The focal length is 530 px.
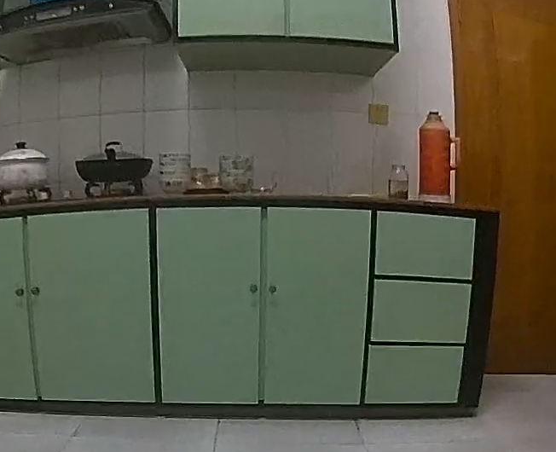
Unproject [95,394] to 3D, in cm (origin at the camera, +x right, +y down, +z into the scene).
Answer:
(-66.4, 59.9, 174.8)

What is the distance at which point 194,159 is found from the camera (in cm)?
224.8

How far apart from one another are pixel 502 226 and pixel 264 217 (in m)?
1.27

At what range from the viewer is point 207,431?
1.66 meters

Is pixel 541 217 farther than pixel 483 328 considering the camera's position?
Yes

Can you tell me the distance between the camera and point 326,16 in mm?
1808

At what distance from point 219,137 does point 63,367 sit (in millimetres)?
1155

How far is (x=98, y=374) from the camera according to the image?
1.74 meters

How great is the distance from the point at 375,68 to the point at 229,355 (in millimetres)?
1323

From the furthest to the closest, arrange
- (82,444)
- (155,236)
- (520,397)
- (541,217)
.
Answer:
(541,217) > (520,397) > (155,236) > (82,444)

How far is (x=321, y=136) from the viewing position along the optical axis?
7.469ft

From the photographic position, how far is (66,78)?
220.0cm

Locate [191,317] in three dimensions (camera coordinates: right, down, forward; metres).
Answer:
(-0.295, 0.311, 1.749)

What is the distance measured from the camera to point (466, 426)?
5.735 ft

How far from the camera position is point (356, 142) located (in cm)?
228.6

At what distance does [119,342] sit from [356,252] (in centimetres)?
88.0

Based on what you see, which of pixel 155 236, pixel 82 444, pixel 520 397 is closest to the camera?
pixel 82 444

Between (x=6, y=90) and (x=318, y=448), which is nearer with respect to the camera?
(x=318, y=448)

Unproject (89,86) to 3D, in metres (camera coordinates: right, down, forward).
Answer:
(-0.817, -0.665, 2.206)

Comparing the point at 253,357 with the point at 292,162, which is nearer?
the point at 253,357

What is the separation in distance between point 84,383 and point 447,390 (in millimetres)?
1345

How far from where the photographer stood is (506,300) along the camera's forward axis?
2.37 metres

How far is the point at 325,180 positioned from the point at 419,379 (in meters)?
0.94
